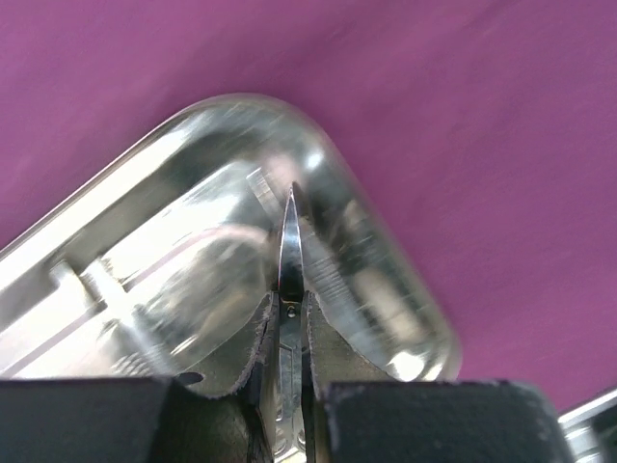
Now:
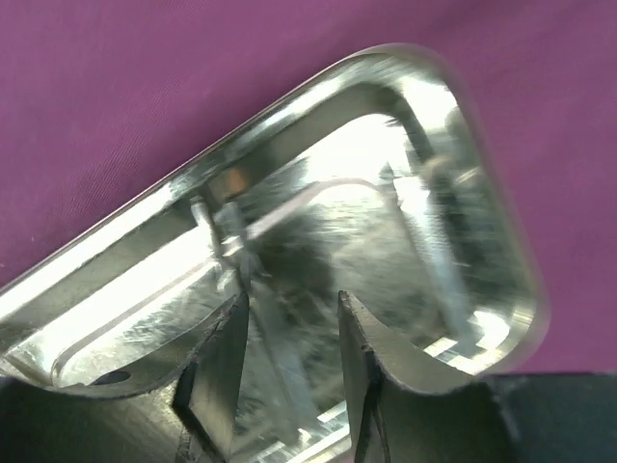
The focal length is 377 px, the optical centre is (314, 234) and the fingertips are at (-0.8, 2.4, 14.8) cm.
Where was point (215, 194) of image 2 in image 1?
[78, 253]
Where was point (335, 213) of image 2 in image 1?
[217, 262]
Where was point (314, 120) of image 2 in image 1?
[167, 174]
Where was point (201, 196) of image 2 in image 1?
[62, 256]
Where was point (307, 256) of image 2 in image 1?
[192, 306]
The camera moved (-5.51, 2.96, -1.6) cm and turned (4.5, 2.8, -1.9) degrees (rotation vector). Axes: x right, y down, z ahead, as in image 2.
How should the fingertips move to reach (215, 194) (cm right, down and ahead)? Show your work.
Match in image 1: (78, 253)
Lens distortion: small
Without the rotation = (78, 253) rotated by (-4.5, -2.8, 1.9) degrees = (49, 275)
Parallax in x = 49 - 215 = -166 px
Pixels from centre = 49 - 314 = -265 px
Depth = (focal length * move right - pixels from centre * move ahead) / parallax = (377 * (-5.51) - (-265) * (-1.6)) / (-166) = (-2077.27 - 424) / (-166) = -2501.27 / (-166) = 15.1 cm
Right of the camera = (x - centre x) * depth / focal length = (215 - 314) * 15.1 / 377 = -4.0 cm
Down from the camera = (y - centre y) * depth / focal length = (194 - 234) * 15.1 / 377 = -1.6 cm
From the fingertips = (right, down, depth) - fingertips = (-4.0, -1.6, 15.1) - (-0.8, 2.4, 14.8) = (-3.2, -4.0, 0.3) cm
Would closing now pinch that exact spot? no
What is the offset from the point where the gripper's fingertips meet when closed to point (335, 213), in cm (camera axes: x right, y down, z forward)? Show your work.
Match in image 1: (217, 262)
Lens distortion: small
Without the rotation = (217, 262) rotated by (-4.5, -2.8, 1.9) degrees = (195, 289)
Parallax in x = 195 - 335 = -140 px
Pixels from centre = 195 - 314 = -119 px
Depth = (focal length * move right - pixels from centre * move ahead) / parallax = (377 * (-5.51) - (-119) * (-1.6)) / (-140) = (-2077.27 - 190.4) / (-140) = -2267.67 / (-140) = 16.2 cm
Right of the camera = (x - centre x) * depth / focal length = (335 - 314) * 16.2 / 377 = 0.9 cm
Down from the camera = (y - centre y) * depth / focal length = (213 - 234) * 16.2 / 377 = -0.9 cm
From the fingertips = (right, down, depth) - fingertips = (0.9, -0.9, 16.2) - (-0.8, 2.4, 14.8) = (1.7, -3.3, 1.4) cm
Would closing now pinch that exact spot? no
